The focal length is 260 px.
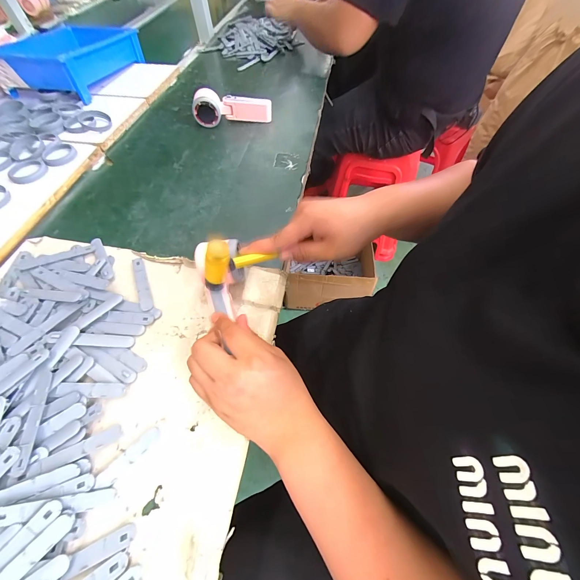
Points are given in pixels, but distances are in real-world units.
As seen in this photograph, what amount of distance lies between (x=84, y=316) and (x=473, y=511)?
42.9cm

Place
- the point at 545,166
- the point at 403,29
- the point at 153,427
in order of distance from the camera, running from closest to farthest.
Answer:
the point at 545,166 → the point at 153,427 → the point at 403,29

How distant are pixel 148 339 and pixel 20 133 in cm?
55.2

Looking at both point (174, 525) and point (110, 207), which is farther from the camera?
point (110, 207)

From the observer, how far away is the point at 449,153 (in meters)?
1.189

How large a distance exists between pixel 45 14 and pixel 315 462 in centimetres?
181.8

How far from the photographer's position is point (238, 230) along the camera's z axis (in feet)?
1.429

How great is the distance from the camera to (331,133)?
860mm

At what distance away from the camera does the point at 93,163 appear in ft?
1.663

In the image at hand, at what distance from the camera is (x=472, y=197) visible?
25.3cm

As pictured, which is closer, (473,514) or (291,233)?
(473,514)

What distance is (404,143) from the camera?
84.4 centimetres

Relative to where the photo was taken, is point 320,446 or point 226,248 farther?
point 226,248

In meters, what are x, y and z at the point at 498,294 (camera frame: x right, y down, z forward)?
(0.157, 0.004, 0.199)

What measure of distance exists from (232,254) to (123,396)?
206 mm

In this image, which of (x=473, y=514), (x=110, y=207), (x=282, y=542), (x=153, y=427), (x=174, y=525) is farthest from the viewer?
(x=110, y=207)

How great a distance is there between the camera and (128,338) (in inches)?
12.88

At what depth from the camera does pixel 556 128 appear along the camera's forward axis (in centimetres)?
20.0

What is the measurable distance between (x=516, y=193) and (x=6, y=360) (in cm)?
52.4

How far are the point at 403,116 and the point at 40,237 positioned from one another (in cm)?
92.2

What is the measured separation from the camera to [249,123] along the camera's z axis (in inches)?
23.38

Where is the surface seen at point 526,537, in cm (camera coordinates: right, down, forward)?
(12.8, 13.4, 14.3)

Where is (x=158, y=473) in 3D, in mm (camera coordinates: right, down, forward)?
(-128, 178, 257)
